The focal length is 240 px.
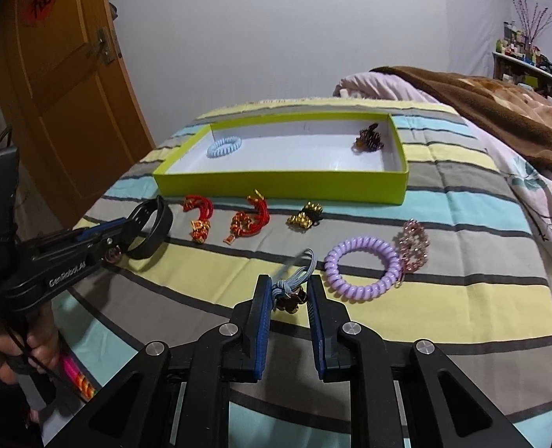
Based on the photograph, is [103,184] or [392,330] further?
[103,184]

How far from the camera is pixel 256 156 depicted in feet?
0.998

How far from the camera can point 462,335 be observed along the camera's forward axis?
4.06 inches

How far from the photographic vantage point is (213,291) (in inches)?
6.66

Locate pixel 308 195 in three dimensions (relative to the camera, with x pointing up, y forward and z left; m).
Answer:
(0.026, 0.217, -0.029)

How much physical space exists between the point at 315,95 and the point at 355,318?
1.427 m

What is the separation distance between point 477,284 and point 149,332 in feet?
0.787

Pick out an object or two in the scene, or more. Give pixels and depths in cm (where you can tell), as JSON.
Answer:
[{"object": "green box", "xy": [281, 188], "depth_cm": 22.0}, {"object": "bed", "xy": [485, 292], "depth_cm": 11.5}, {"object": "blue coil tie", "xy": [225, 147]}, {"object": "brown clip", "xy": [369, 140], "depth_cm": 25.7}, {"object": "grey hair tie", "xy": [295, 279]}]

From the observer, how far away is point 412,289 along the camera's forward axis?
137 mm

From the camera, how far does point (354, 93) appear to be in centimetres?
63.9

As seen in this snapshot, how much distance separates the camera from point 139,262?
20.7 cm

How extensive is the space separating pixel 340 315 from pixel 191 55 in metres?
1.431

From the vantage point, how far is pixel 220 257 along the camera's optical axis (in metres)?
0.193

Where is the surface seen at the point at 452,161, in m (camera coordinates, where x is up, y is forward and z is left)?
(0.073, 0.218, -0.203)

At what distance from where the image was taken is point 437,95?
0.463m

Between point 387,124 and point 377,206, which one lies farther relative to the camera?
point 387,124

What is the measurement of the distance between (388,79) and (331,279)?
65.3cm

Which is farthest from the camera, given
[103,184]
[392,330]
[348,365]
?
[103,184]
